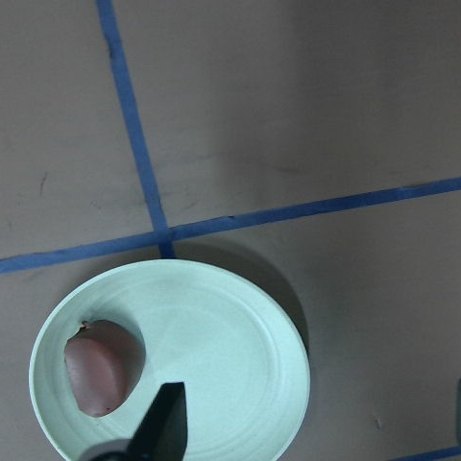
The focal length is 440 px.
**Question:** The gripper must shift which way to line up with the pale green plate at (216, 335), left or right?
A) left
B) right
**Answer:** A) left

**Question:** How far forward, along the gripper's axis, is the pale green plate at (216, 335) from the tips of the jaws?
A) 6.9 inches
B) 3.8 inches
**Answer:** A) 6.9 inches

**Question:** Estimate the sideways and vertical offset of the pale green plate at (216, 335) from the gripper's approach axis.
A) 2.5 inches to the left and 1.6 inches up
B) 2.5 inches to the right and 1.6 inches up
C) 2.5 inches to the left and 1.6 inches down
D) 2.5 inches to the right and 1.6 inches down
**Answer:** C) 2.5 inches to the left and 1.6 inches down

